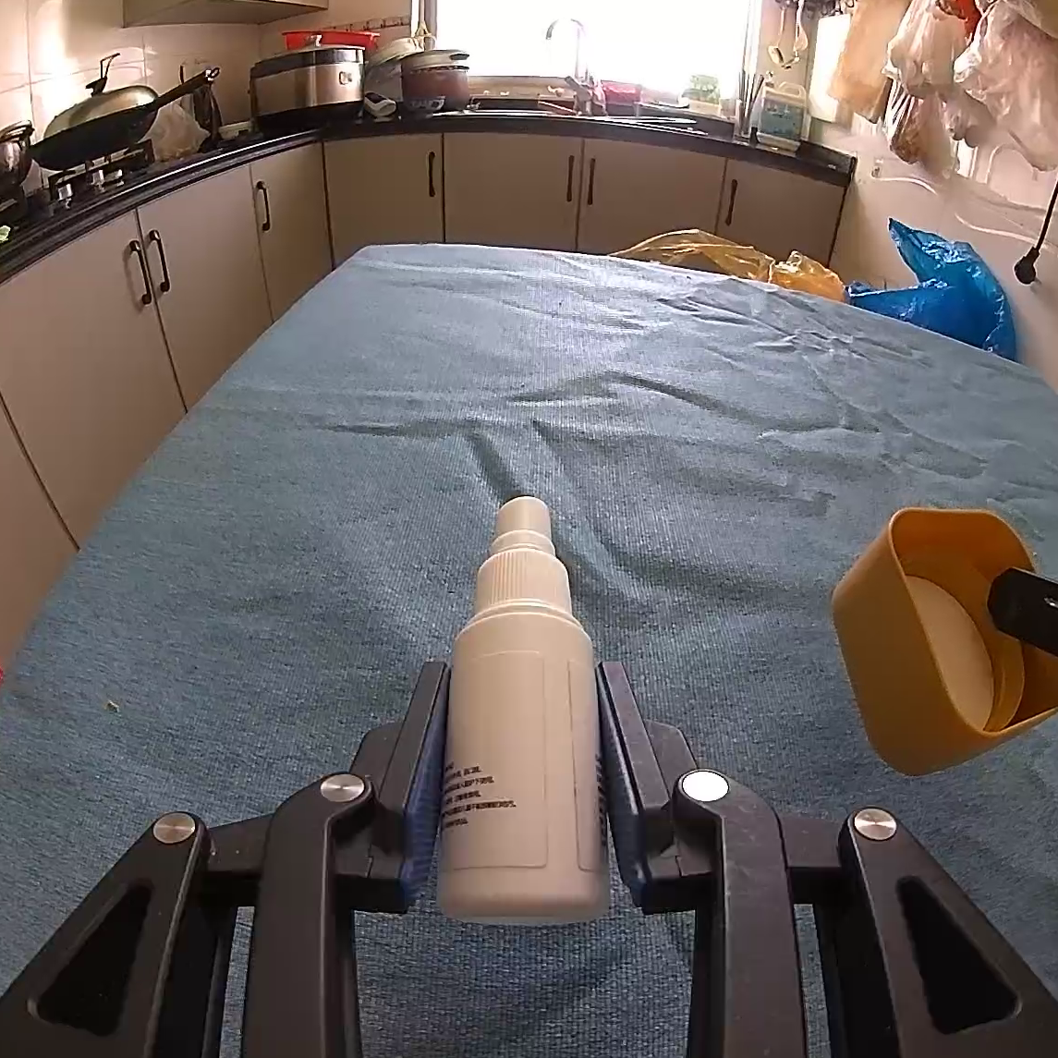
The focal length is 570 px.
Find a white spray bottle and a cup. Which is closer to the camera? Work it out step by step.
White spray bottle: pixel (521, 731), depth ≈ 9.1 cm
Cup: pixel (949, 638), depth ≈ 12.3 cm
Comparison: 9.1 < 12.3
Answer: white spray bottle
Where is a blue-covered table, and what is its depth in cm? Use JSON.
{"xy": [621, 435], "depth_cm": 24.5}
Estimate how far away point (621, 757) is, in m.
0.09
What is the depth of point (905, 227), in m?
0.73
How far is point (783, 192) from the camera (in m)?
1.17
